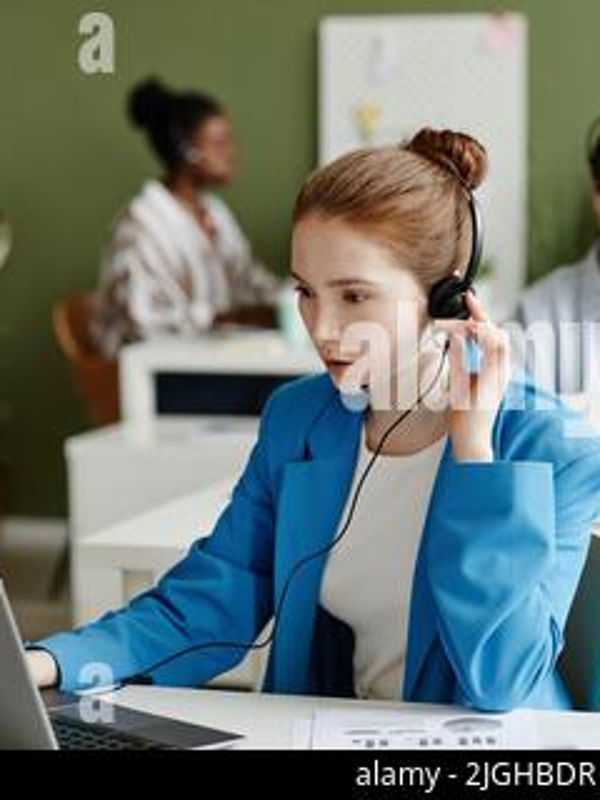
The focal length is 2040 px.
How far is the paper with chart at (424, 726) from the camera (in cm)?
159.2
